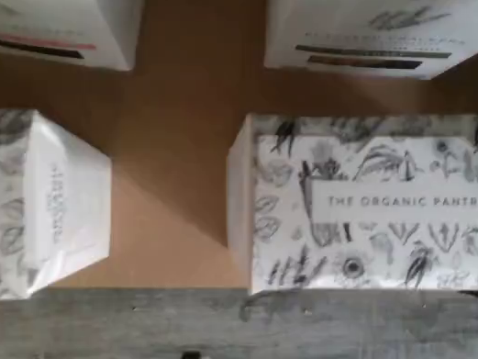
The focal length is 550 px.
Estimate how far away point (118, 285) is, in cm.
36.7
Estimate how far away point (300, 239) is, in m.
0.193
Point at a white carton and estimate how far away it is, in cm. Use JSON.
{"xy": [27, 186], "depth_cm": 18.7}
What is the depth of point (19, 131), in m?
0.188
